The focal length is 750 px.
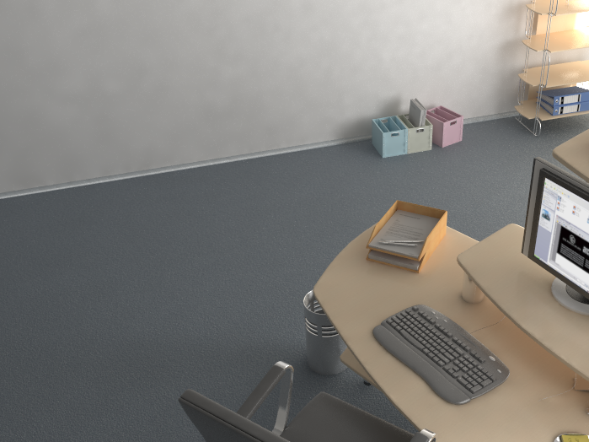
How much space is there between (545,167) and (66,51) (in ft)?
11.2

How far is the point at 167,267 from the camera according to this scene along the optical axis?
4355mm

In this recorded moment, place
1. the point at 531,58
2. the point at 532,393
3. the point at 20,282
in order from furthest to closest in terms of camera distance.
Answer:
1. the point at 531,58
2. the point at 20,282
3. the point at 532,393

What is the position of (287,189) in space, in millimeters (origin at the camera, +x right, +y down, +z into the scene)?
(-46, -211, 5054)

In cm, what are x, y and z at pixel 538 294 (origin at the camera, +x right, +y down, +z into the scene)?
(83, 25, 251)

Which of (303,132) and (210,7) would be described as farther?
(303,132)

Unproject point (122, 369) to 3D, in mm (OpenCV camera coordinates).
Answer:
(-845, 727, 3638)

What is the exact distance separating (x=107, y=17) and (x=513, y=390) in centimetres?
356

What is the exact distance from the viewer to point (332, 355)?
136 inches

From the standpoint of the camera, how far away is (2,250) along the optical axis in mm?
4624

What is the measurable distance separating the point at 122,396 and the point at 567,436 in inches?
82.2

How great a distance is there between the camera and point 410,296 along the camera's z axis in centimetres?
281

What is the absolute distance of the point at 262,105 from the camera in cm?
532

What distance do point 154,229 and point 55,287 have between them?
29.3 inches

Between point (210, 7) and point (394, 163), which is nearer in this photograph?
point (210, 7)

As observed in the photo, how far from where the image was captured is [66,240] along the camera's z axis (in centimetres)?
468

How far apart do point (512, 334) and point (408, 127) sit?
302cm

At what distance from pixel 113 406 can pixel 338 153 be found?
2.70 m

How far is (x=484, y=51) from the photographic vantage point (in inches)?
216

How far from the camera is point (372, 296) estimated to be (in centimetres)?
282

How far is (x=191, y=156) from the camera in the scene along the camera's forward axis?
17.7 ft

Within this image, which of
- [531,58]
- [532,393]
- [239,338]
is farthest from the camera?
[531,58]
